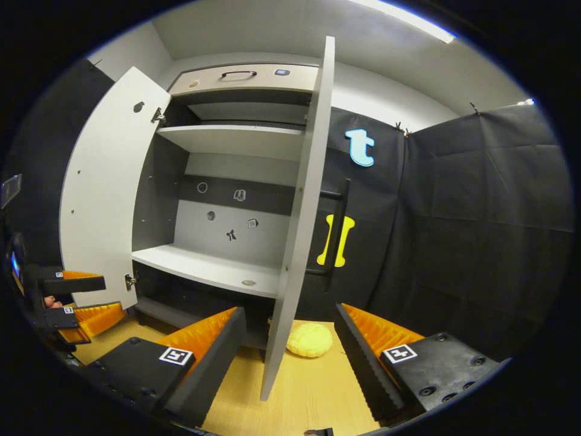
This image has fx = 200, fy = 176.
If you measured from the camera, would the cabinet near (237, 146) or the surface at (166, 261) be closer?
surface at (166, 261)
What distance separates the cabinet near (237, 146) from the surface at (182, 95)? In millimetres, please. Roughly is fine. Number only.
290
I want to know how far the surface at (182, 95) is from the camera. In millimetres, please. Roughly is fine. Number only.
431
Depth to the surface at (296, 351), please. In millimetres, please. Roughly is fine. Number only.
531
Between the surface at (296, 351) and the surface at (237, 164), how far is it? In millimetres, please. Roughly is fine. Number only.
795
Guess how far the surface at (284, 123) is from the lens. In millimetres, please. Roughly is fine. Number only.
667
